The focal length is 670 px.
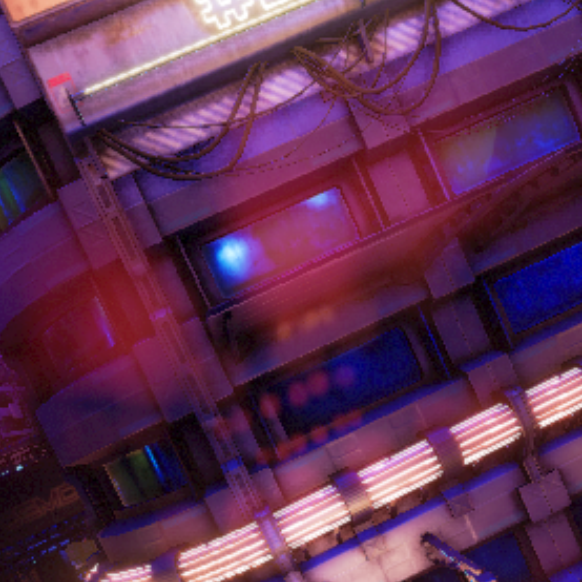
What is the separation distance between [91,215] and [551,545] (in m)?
10.8

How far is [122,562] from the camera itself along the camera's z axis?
512 inches

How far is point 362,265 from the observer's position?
439 inches

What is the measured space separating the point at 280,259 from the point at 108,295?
3.35 m

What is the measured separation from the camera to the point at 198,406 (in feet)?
39.0

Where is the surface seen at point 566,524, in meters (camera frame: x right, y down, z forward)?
(5.58, 4.74, 12.88)

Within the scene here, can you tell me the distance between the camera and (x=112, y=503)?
48.2ft

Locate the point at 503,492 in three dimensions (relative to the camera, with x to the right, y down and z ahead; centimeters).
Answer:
(411, 393, 1244)

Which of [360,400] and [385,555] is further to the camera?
[360,400]

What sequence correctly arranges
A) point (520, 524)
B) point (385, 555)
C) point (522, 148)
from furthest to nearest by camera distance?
1. point (522, 148)
2. point (520, 524)
3. point (385, 555)

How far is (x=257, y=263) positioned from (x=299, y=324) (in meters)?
1.62

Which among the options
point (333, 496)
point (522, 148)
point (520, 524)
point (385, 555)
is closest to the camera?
point (333, 496)

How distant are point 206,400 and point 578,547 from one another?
8.08 m

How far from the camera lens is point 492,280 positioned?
1364 cm

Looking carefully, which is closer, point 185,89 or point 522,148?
point 185,89

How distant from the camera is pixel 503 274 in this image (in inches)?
539

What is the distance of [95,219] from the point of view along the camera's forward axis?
12.3 meters

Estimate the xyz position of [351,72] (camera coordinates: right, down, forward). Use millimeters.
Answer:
(1114, -3774, 13153)

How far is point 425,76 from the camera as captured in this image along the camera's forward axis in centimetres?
1356

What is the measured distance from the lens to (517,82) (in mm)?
13813

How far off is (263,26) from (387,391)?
22.3 feet

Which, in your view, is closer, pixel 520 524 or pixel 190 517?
pixel 190 517

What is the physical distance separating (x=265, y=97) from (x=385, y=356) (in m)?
5.24
